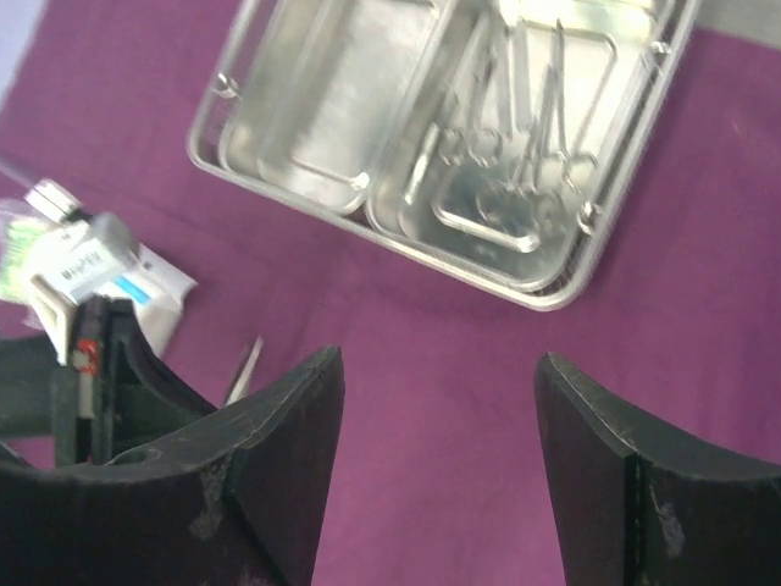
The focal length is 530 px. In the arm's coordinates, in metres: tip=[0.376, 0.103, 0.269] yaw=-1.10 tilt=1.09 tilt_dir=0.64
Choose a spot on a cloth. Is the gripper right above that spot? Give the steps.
Cloth: at (768, 318)
Where the gripper would land: (548, 385)
Gap right in the picture ≈ 0.146 m
Gap up in the picture ≈ 0.042 m
Picture right, in the arm's axes = (cos(yaw), sin(yaw)) = (cos(-1.10), sin(-1.10)) = (0.454, -0.891)
Picture up, in the arm's axes = (-sin(yaw), cos(yaw)) = (0.891, 0.454)
Move = gap right × picture right + gap up × picture up = 0.146 × (0.454, -0.891) + 0.042 × (0.891, 0.454) = (0.104, -0.111) m
Goal = tip + move = (0.376, 0.103) + (0.104, -0.111) = (0.480, -0.008) m
Distance to move = √(0.104² + (-0.111)²) = 0.152 m
Lined up (within 0.02 m)? 0.152 ≥ 0.02, so no
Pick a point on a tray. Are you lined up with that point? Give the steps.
Tray: at (352, 116)
Where the gripper would land: (548, 385)
Gap right in the picture ≈ -0.162 m
Gap up in the picture ≈ 0.235 m
Picture right, in the arm's axes = (cos(yaw), sin(yaw)) = (cos(-1.10), sin(-1.10)) = (0.454, -0.891)
Picture up, in the arm's axes = (-sin(yaw), cos(yaw)) = (0.891, 0.454)
Move = gap right × picture right + gap up × picture up = -0.162 × (0.454, -0.891) + 0.235 × (0.891, 0.454) = (0.136, 0.251) m
Goal = tip + move = (0.376, 0.103) + (0.136, 0.251) = (0.512, 0.354) m
Distance to move = √(0.136² + 0.251²) = 0.285 m
Lined up (within 0.02 m)? 0.285 ≥ 0.02, so no
